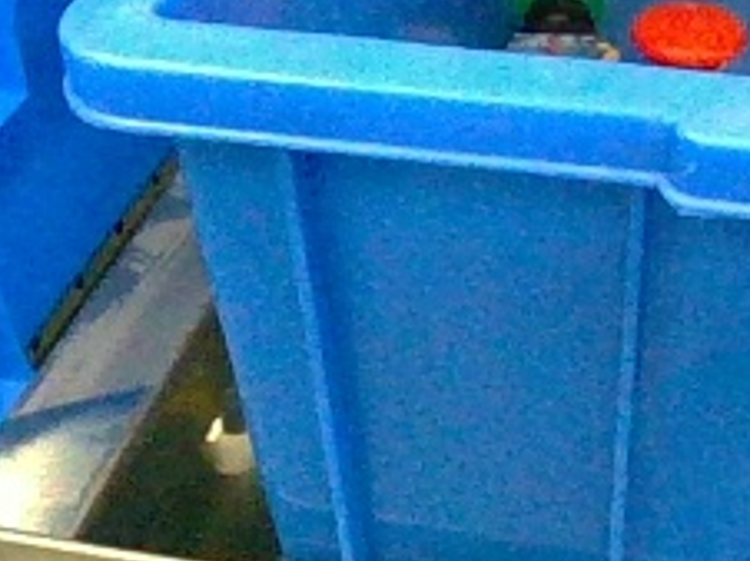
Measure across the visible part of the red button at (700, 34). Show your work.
Real span ~ 4.9 cm
Edges: (632, 34), (748, 34)
Span in the image = 748 - 632 = 116 px
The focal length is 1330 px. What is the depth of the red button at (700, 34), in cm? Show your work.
Distance = focal length * real span / span in the image = 1330 * 4.9 / 116 = 56.2 cm
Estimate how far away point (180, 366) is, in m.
0.41
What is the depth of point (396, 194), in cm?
25.0
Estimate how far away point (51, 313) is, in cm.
42.0
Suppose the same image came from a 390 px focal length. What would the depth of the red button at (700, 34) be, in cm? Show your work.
Distance = focal length * real span / span in the image = 390 * 4.9 / 116 = 16.5 cm
